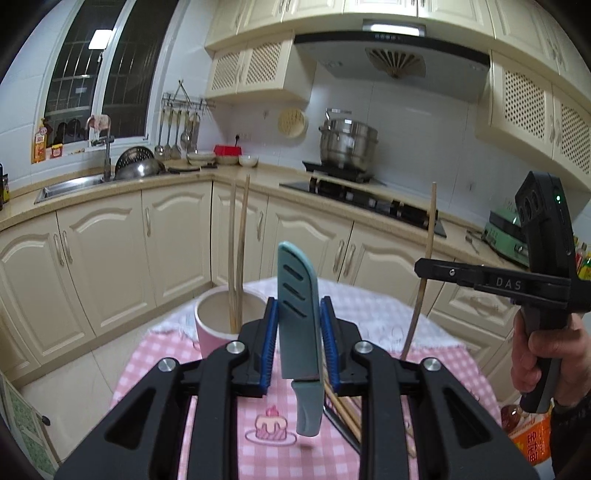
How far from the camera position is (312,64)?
3.799 ft

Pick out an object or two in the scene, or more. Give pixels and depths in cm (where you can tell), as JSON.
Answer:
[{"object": "orange packet", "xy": [528, 439]}, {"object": "teal knife", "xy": [297, 303], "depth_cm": 11.3}, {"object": "pink checked tablecloth", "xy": [252, 456]}]

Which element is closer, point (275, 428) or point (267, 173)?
point (275, 428)

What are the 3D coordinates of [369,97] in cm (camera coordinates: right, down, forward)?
(44.3, -91.9, 112.8)

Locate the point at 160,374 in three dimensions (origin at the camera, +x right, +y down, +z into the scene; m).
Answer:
(-0.048, 0.045, 0.060)

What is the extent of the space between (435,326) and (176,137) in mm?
1813

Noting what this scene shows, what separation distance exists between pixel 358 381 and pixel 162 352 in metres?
0.295

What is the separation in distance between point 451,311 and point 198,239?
1.315 m

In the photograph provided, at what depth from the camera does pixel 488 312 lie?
621 millimetres

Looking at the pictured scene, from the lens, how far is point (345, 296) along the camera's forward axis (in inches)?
17.70

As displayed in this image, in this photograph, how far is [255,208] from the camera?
106.8 centimetres

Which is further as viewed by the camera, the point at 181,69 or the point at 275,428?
the point at 181,69

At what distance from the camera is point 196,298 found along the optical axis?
4.481 feet

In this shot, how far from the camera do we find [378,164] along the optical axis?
124.9 cm

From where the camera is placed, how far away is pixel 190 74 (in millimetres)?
1180

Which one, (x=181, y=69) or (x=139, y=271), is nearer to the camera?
(x=139, y=271)

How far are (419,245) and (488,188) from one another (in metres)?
0.752

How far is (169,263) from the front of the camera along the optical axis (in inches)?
43.50
